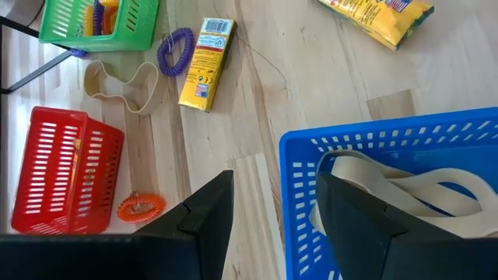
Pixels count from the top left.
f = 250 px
(1) From where the camera sits, is the blue basket @ [421, 144] closer or farther than the green basket @ [61, 31]?
Solution: Closer
(2) To widen the gripper's gap from the red basket @ [49, 180], is a move to the left or to the right needed?
Solution: Right
(3) Considering only down and up in the image, which one brings the gripper closer to the green basket @ [61, 31]?
Solution: Up
(4) Seen from the wrist camera, is moving the small yellow rectangular box @ [219, 27] toward the red basket @ [49, 180] a move to the right or to the left?
Solution: Left
(5) In terms of the image's left and right, which way does the green basket @ [61, 31] go to reach the small yellow rectangular box @ [219, 27]?
Solution: Right
(6) What displacement of the blue basket @ [421, 144], in camera-frame left/right, up/down and forward/back, would make it coincide with the small yellow rectangular box @ [219, 27]?
Solution: 14.8 cm left, then 11.7 cm up, then 8.4 cm forward
(7) Up or down: where is the small yellow rectangular box @ [219, 27] in the image relative to the red basket @ [49, 180]?
Solution: Up
